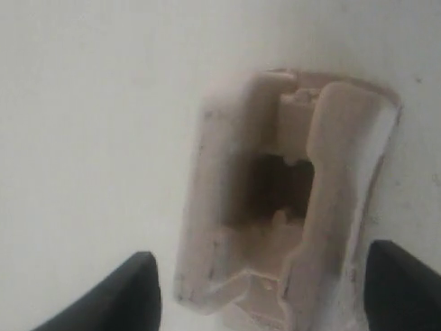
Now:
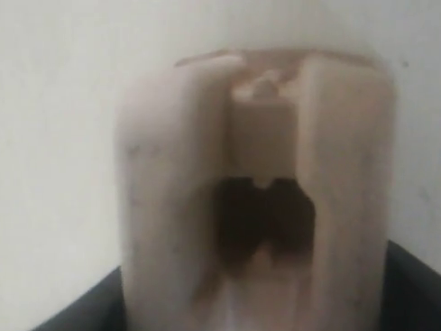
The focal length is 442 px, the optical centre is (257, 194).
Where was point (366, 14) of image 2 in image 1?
[391, 46]
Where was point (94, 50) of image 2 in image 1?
[181, 74]
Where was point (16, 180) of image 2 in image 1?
[113, 174]
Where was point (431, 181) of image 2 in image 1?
out of view
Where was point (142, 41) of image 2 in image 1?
[219, 66]
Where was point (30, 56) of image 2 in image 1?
[130, 78]
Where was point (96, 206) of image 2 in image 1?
[177, 193]
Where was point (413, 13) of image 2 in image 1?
[426, 45]
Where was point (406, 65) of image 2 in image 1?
[421, 83]
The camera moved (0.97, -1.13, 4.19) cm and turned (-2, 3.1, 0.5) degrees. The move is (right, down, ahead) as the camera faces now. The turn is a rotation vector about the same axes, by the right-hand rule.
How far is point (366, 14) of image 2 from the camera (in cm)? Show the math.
Match in image 1: (391, 46)
Lens distortion: small
Corrected for the turn = (391, 46) rotated by (2, -3.1, -0.5) degrees = (365, 30)
Shift in y = 30 - 14 = 16 px
Pixels from centre = 30 - 194 = -164 px
Depth = (focal length * move down - pixels from centre * move ahead) / shift = (442 * (-1.13) - (-164) * 4.19) / 16 = (-499.46 - (-687.16)) / 16 = 187.7 / 16 = 11.7 cm
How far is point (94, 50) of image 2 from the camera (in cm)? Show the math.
Match in image 1: (181, 74)
Lens distortion: small
Corrected for the turn = (181, 74) rotated by (2, -3.1, -0.5) degrees = (154, 57)
Shift in x = 154 - 94 = 60 px
Pixels from centre = 154 - 257 = -103 px
Depth = (focal length * move right - pixels from centre * move ahead) / shift = (442 * 0.97 - (-103) * 4.19) / 60 = (428.74 - (-431.57)) / 60 = 860.31 / 60 = 14.3 cm
